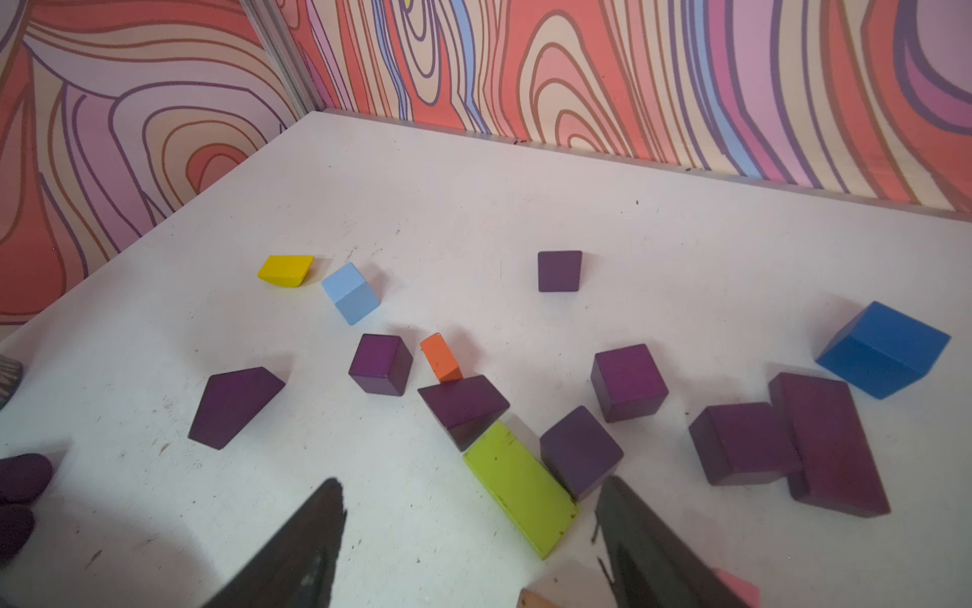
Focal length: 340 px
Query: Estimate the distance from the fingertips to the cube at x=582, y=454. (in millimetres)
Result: 97 mm.
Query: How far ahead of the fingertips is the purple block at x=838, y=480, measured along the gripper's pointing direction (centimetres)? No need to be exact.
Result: 5 cm ahead.
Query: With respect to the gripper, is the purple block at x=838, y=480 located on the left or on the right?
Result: Should be right.
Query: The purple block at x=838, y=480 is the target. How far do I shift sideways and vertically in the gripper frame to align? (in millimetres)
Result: It's 171 mm to the right and 51 mm down.
